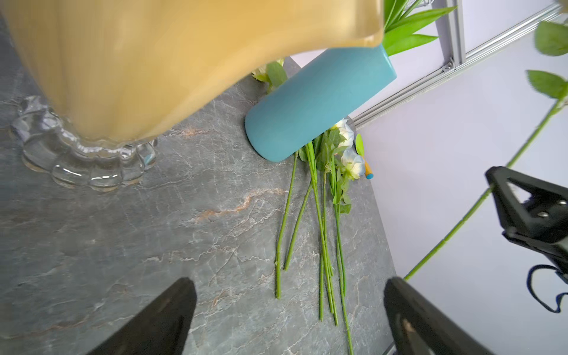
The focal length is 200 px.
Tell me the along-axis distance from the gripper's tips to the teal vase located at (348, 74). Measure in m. 0.195 m.
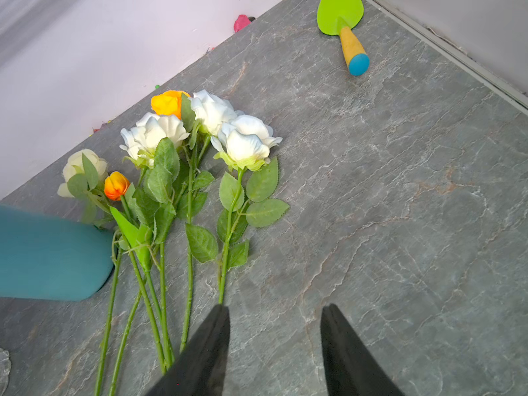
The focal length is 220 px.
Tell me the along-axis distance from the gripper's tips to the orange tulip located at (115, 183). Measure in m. 0.237 m.
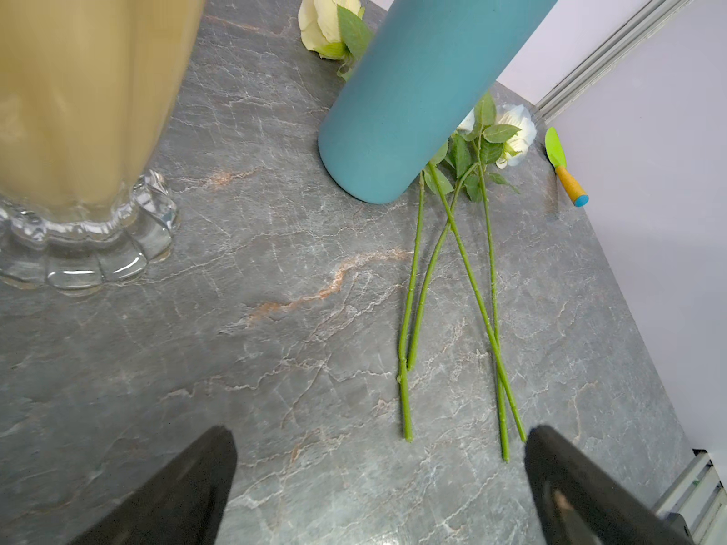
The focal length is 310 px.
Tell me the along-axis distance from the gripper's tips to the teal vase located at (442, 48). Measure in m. 0.166 m.
